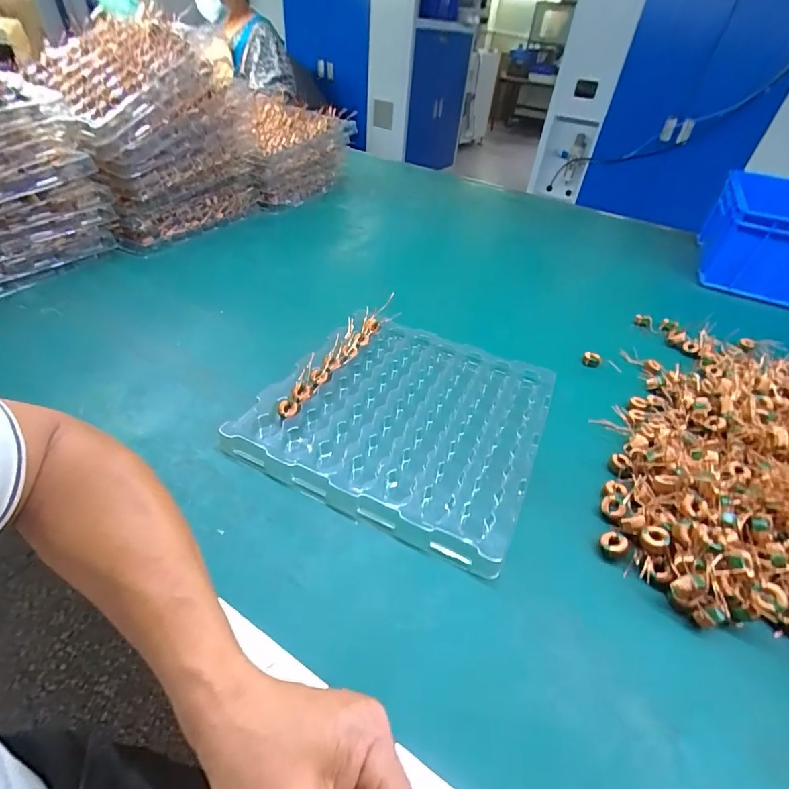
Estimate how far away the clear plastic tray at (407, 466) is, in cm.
46.6
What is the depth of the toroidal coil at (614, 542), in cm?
36.2
